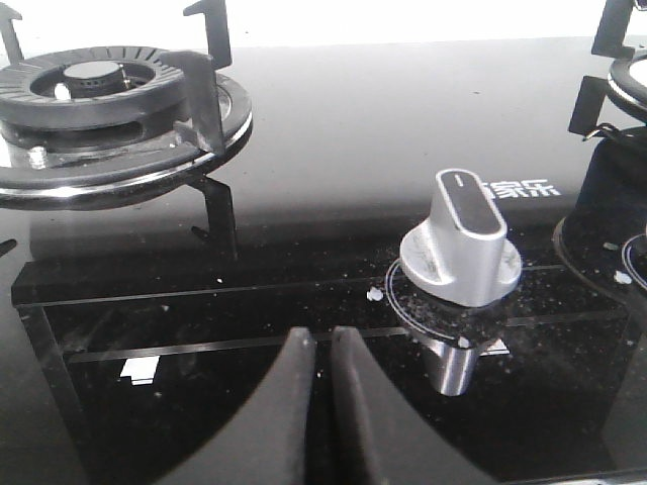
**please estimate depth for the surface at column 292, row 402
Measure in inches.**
3.0 inches.

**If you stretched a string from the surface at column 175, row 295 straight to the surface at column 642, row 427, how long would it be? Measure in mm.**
155 millimetres.

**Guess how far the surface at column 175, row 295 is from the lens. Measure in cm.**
18.8 centimetres.

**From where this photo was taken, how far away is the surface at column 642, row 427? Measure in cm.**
14.1 centimetres.

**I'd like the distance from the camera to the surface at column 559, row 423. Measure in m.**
0.142 metres.

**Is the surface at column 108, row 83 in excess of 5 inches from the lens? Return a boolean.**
True

